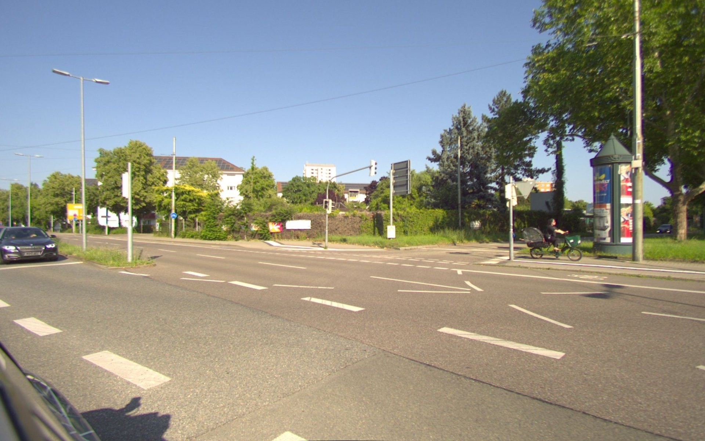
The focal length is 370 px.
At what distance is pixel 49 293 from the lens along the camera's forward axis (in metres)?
8.22

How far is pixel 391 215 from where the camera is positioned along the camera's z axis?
3123 centimetres

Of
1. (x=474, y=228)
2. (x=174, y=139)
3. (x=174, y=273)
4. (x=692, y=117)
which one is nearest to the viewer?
(x=174, y=273)

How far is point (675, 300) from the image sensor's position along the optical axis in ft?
22.5

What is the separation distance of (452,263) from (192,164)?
223 ft

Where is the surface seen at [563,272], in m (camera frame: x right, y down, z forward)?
(6.68, 1.59, 11.31)

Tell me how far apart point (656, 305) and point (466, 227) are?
29640 mm

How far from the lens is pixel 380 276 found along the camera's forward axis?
10.5 metres

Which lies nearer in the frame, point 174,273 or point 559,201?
point 174,273

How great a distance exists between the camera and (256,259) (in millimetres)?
16754

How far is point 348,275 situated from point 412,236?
19837 mm

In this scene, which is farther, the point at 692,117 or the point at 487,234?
the point at 487,234

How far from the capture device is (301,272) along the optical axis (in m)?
11.6

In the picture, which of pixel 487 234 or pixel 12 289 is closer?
pixel 12 289

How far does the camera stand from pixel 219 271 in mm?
12271

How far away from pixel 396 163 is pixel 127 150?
2152 inches

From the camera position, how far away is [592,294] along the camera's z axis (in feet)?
24.5

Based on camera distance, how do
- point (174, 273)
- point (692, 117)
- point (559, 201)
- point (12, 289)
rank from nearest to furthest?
1. point (12, 289)
2. point (174, 273)
3. point (692, 117)
4. point (559, 201)

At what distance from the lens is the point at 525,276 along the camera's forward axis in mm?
10421

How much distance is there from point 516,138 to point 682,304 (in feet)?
74.8

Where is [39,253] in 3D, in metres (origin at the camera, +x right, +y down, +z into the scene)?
(-12.22, 1.33, 14.54)

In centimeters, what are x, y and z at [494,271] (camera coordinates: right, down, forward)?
(469, 162, 1163)

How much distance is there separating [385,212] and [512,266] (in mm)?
20711
